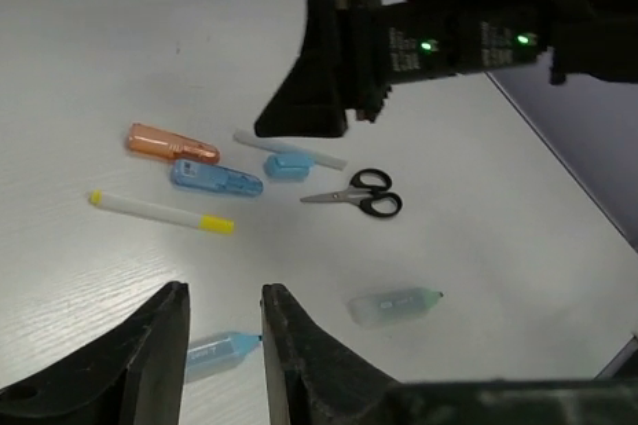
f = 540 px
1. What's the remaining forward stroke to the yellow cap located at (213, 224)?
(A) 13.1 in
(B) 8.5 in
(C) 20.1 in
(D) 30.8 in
B
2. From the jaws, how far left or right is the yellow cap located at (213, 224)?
0.7 in to the left
